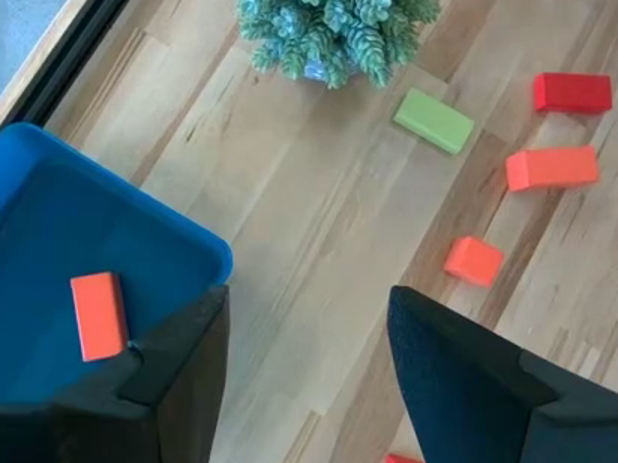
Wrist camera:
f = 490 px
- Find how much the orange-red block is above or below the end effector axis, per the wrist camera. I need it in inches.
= 4.9 down
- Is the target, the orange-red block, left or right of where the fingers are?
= left
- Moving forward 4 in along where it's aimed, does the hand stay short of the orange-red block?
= yes
